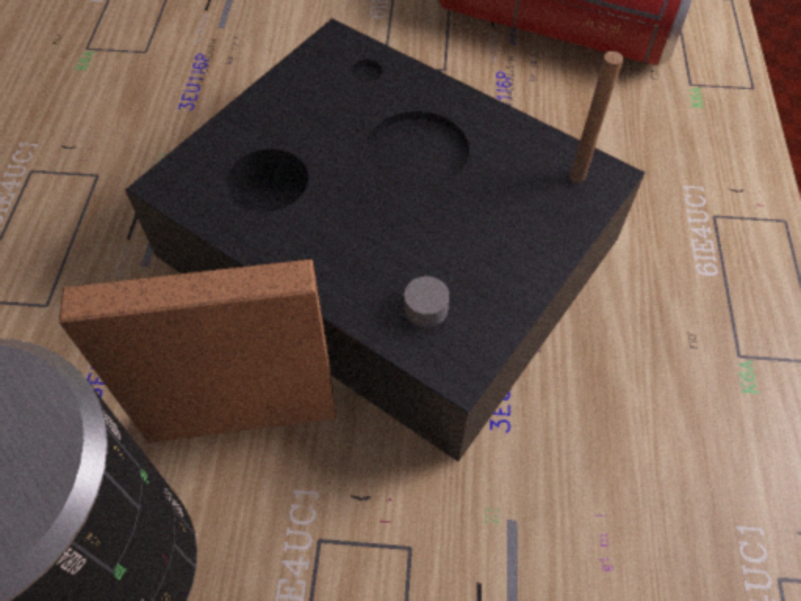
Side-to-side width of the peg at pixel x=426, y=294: 16 millimetres
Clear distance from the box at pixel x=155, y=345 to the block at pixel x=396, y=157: 5 millimetres
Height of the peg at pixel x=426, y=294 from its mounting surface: 9 millimetres
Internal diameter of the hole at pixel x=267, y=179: 34 millimetres
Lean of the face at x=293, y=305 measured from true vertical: 0 deg
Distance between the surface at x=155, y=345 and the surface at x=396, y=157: 138 millimetres
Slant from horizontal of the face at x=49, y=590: 90 deg
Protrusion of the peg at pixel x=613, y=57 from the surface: 61 millimetres
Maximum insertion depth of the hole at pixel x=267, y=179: 17 millimetres
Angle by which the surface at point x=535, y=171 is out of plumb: 90 deg
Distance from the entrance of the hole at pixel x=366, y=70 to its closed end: 4 millimetres
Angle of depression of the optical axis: 58 deg
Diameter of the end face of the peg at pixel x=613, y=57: 6 millimetres
